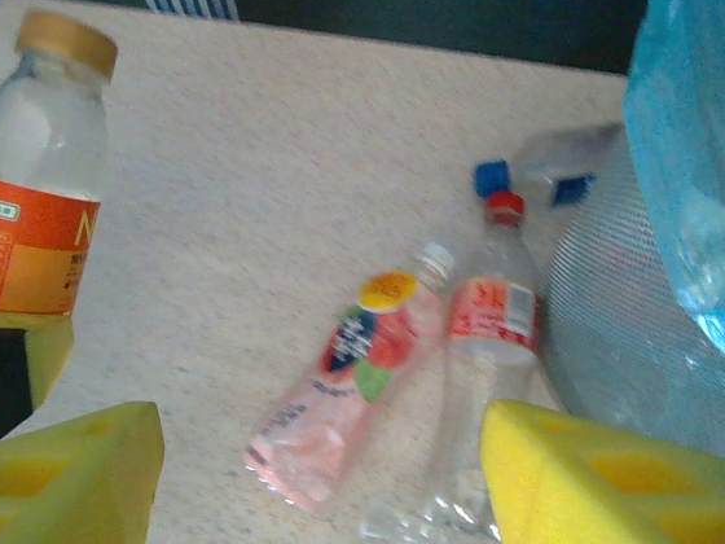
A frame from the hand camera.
Operator: With the gripper not moving, is it right or left that the brown cap seen at (53, 33) must go in the image to align with it?
Robot: Right
Operator: Is the tan-ended bottle within 9.4 cm of the gripper's fingertips by straight-line distance?
Robot: No
Operator: in the photo, does the brown cap seen at (53, 33) have to go down or up to get to the tan-ended bottle?
Robot: Down
